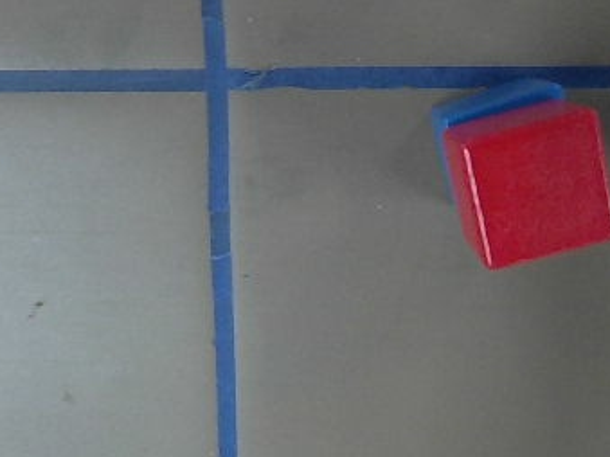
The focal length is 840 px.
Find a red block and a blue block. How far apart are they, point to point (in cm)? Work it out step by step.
Red block: pixel (529, 173), depth ≈ 30.3 cm
Blue block: pixel (526, 92), depth ≈ 34.2 cm
Difference across the image ≈ 4.0 cm
Depth difference = 34.2 - 30.3 = 3.9 cm
Distance = √(difference across the image² + depth difference²) = √(4.0² + 3.9²) = 5.6 cm
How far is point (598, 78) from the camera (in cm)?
38.5
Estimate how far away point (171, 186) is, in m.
0.406
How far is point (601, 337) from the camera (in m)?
0.423
